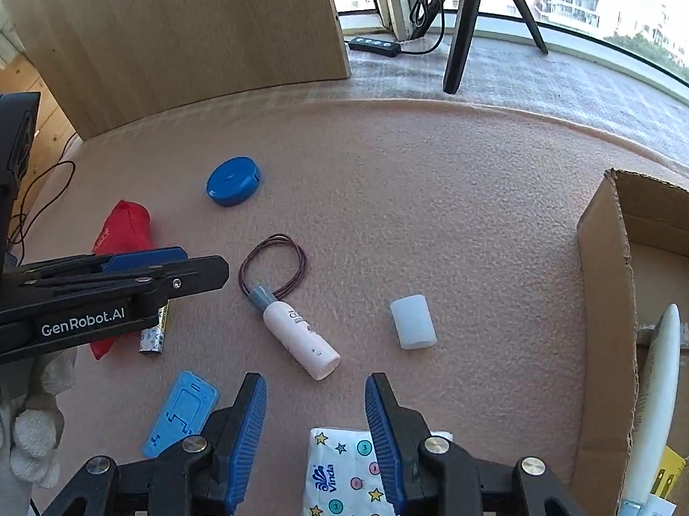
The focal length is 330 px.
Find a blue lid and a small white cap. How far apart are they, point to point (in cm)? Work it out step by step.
Blue lid: at (234, 181), depth ~ 26.4 cm
Small white cap: at (412, 316), depth ~ 18.3 cm
Gap across the image ~ 16.6 cm
Depth gap = 26.4 - 18.3 = 8.1 cm
Distance = sqrt(gap across the image**2 + depth gap**2) = sqrt(16.6**2 + 8.1**2) = 18.5 cm
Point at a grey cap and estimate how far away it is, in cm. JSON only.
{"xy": [260, 296], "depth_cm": 21.1}
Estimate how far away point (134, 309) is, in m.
0.116
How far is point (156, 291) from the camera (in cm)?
12.6
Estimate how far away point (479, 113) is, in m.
0.234
